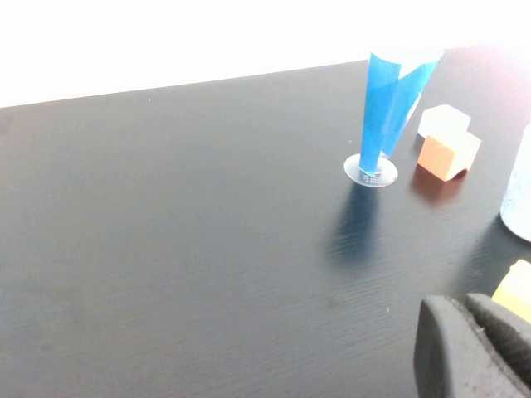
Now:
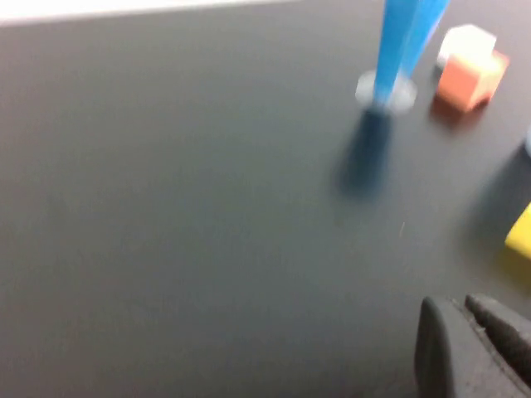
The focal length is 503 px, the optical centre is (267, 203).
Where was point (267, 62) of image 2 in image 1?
[262, 140]
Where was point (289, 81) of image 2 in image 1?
[283, 158]
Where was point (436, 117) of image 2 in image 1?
[419, 188]
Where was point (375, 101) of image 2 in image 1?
[362, 174]
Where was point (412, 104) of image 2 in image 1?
[396, 176]
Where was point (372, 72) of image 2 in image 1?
[359, 147]
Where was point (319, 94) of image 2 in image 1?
[310, 170]
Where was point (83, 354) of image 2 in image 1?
out of view
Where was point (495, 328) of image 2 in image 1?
on the gripper
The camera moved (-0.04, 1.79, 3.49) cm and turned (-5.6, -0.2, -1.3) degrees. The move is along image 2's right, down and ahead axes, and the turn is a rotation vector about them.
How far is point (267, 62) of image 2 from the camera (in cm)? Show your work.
Match in image 1: (262, 140)
Lens distortion: small
Corrected for the turn = (262, 140) rotated by (5.6, 0.2, 1.3) degrees = (266, 89)
Disparity in y = 89 - 62 = 27 px
Pixels from centre = 89 - 203 = -114 px
Depth = (focal length * move down - pixels from centre * move ahead) / disparity = (503 * 1.79 - (-114) * 3.49) / 27 = (900.37 - (-397.86)) / 27 = 1298.23 / 27 = 48.1 cm
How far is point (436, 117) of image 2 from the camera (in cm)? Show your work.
Match in image 1: (419, 188)
Lens distortion: small
Corrected for the turn = (419, 188) rotated by (5.6, 0.2, 1.3) degrees = (423, 142)
Disparity in y = 142 - 117 = 25 px
Pixels from centre = 142 - 203 = -61 px
Depth = (focal length * move down - pixels from centre * move ahead) / disparity = (503 * 1.79 - (-61) * 3.49) / 25 = (900.37 - (-212.89)) / 25 = 1113.26 / 25 = 44.5 cm
